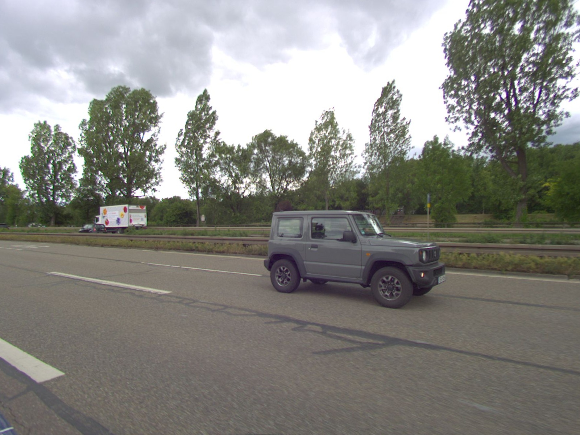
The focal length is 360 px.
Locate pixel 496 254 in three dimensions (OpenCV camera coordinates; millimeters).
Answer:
(5780, 1019, 10638)

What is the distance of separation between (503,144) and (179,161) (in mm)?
38833

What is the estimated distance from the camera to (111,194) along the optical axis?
6550 cm

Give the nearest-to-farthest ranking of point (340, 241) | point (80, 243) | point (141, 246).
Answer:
point (340, 241) → point (141, 246) → point (80, 243)

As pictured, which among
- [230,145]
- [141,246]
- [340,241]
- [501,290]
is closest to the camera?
[340,241]

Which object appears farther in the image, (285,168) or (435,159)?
(285,168)

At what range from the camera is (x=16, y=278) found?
8888 millimetres

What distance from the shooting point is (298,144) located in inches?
1830

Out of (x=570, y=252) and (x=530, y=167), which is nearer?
(x=570, y=252)

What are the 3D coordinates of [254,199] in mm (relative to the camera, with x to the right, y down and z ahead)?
(-5035, -2470, 50042)

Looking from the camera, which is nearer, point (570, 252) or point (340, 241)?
point (340, 241)

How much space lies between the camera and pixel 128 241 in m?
20.4

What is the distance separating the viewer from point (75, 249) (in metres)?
18.6

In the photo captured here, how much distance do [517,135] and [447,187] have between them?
7.09 metres

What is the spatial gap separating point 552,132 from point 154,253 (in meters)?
29.7

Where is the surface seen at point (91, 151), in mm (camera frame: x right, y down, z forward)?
(-32097, -10413, 56376)

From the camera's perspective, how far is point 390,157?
35.4 meters

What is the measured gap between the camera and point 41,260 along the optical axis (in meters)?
13.3

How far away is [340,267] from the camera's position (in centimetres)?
712

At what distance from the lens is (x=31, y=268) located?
10.9 meters

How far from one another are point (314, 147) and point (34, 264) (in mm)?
33352

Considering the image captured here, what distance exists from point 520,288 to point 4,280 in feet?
39.2

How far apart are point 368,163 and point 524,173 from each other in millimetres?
13652
